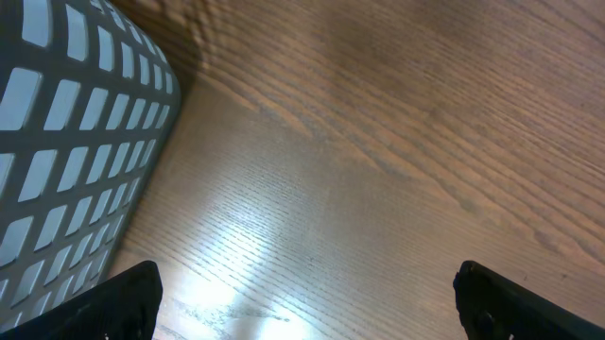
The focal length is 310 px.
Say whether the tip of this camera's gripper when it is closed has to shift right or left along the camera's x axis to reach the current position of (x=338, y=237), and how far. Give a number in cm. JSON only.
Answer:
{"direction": "right", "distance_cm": 3.5}

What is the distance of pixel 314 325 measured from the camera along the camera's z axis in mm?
322

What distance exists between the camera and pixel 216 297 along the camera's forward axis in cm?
32.3

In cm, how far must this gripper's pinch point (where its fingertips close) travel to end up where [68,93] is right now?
13.6

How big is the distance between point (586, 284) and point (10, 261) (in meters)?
0.46

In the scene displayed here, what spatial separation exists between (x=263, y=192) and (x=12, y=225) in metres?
0.19

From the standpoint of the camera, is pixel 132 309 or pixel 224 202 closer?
pixel 132 309

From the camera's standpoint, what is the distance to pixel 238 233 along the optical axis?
315 mm

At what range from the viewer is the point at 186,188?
312 millimetres

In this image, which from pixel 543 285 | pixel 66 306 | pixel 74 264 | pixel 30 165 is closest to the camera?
pixel 66 306

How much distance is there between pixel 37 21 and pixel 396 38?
0.873ft

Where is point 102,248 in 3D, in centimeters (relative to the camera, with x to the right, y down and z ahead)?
(-17.3, 6.7, 25.9)

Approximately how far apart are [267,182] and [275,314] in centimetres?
14.0

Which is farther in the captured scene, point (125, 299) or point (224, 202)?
point (224, 202)

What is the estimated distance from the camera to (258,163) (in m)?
0.31

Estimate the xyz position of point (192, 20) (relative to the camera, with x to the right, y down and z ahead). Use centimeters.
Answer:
(-11.0, -14.6, 29.5)

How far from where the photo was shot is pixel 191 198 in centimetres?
31.3

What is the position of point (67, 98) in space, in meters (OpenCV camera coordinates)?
(-0.110, -0.033, 0.140)

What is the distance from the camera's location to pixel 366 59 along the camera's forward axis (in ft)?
0.96

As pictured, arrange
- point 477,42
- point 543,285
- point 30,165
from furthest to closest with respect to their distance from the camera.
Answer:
point 543,285
point 477,42
point 30,165

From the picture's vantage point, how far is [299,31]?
0.29 metres

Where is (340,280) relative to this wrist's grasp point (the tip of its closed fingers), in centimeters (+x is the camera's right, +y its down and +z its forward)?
(3.7, 7.9, 22.1)

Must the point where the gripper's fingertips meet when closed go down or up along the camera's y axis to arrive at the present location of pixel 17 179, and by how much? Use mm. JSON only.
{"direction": "up", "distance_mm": 30}

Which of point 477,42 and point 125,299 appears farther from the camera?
point 477,42

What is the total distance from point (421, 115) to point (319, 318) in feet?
0.76

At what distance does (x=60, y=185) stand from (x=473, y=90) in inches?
13.00

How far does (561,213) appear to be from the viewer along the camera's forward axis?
0.30 m
